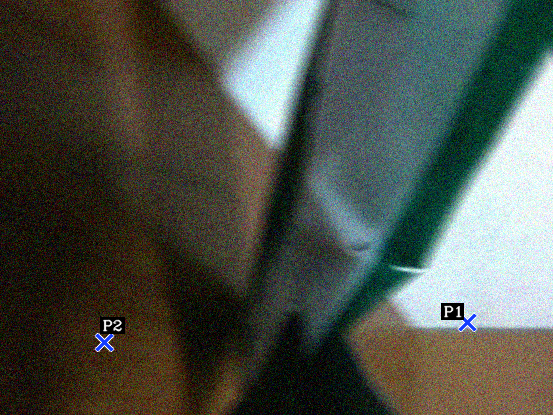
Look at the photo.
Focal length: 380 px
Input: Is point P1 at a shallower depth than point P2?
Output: nope
